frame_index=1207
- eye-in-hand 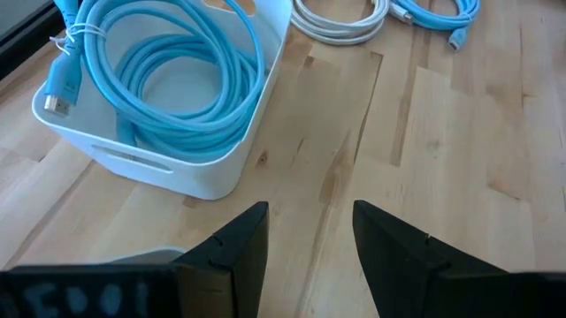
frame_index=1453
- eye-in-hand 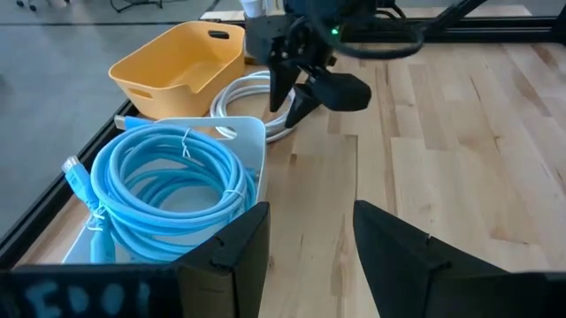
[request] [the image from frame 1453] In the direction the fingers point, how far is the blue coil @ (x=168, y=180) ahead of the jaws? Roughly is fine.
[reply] 18 cm.
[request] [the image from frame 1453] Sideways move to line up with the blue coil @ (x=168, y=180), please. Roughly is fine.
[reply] 14 cm left.
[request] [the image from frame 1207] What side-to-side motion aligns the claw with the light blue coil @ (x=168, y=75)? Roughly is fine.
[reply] 14 cm left.
